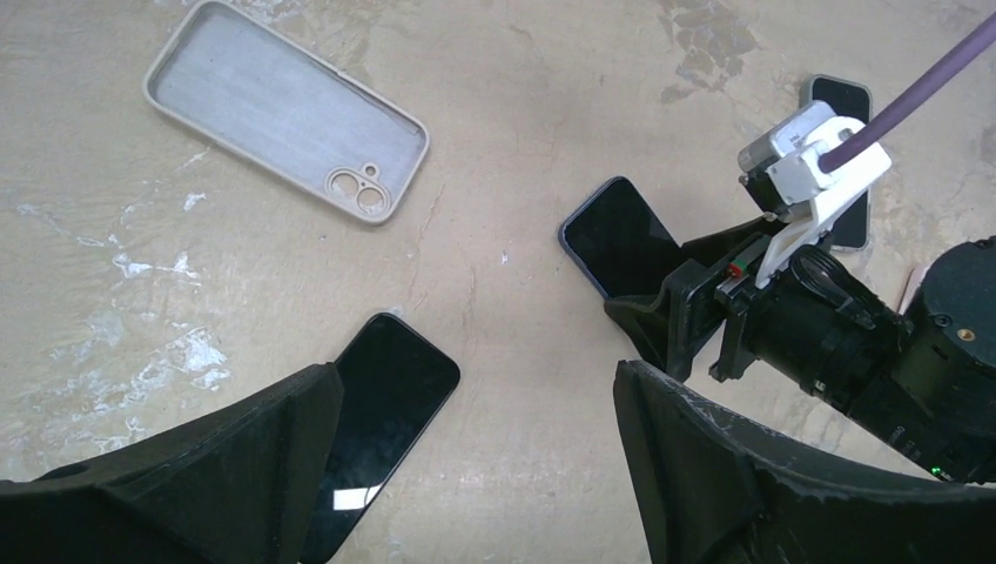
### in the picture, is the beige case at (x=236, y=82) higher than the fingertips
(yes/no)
yes

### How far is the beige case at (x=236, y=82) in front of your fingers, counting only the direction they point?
about 0.208 meters

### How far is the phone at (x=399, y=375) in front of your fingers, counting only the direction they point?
about 0.090 meters

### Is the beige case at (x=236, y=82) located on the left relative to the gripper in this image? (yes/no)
yes

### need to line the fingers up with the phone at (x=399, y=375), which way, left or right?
left

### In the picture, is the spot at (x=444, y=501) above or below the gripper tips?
below

